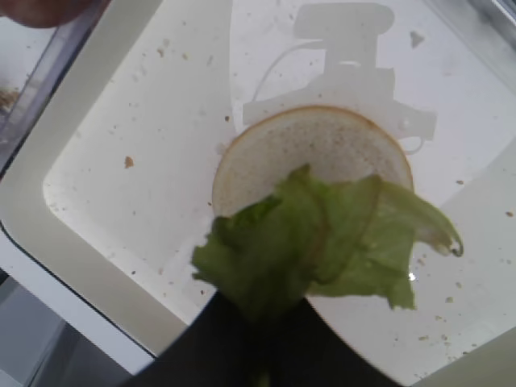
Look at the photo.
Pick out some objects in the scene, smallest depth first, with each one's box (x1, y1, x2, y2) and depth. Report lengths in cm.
clear plastic container: [426, 0, 516, 93]; 15.9 cm
clear plastic container: [0, 0, 106, 169]; 17.0 cm
round bread slice: [213, 106, 413, 216]; 17.4 cm
white plastic tray: [0, 0, 516, 385]; 22.0 cm

